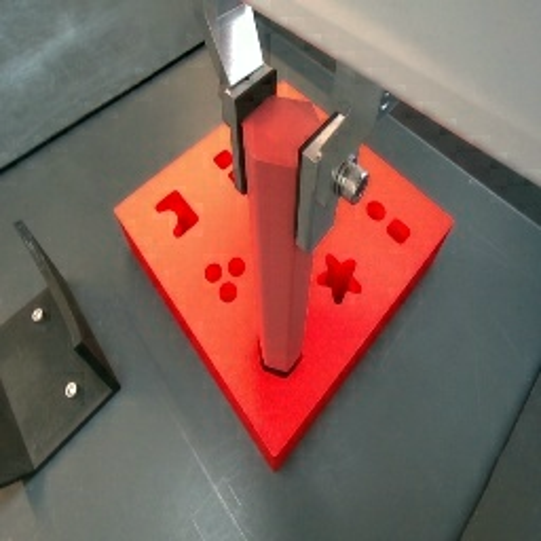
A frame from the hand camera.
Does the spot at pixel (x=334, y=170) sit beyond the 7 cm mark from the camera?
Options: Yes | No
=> Yes
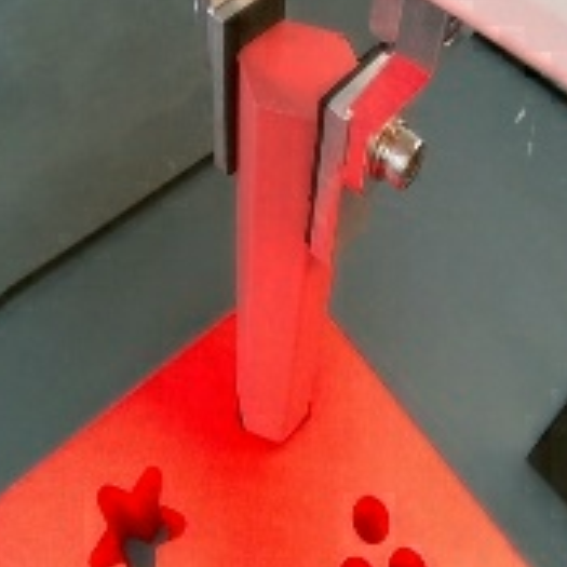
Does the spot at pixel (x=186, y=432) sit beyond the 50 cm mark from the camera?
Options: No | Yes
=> No
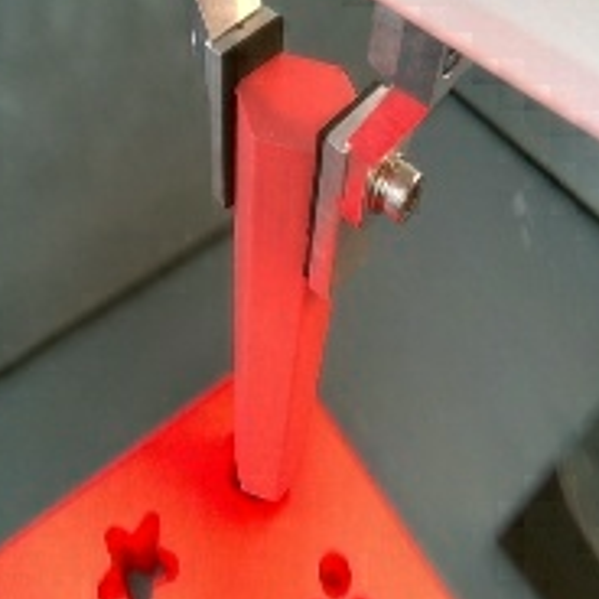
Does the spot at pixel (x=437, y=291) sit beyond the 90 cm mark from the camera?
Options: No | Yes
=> No
